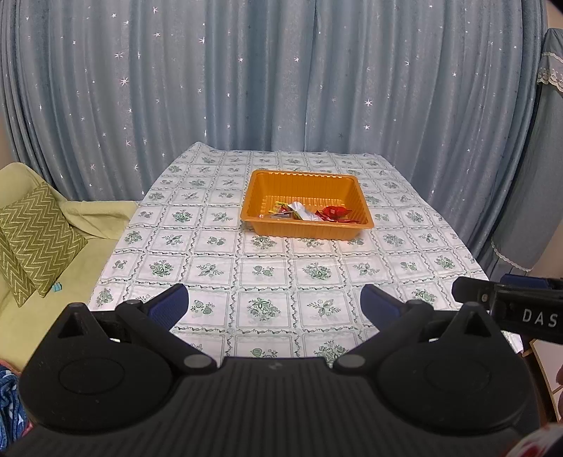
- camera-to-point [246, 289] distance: 0.448 metres
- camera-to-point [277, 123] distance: 0.950 metres
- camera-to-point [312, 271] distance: 0.489 metres
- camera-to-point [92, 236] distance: 1.028 metres
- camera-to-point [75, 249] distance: 0.919 metres
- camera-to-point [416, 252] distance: 0.529 metres
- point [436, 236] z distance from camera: 0.575 metres
